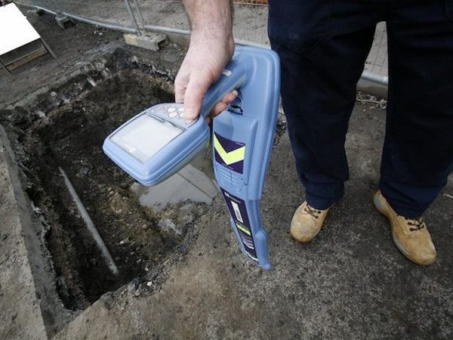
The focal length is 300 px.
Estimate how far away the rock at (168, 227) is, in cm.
228.5
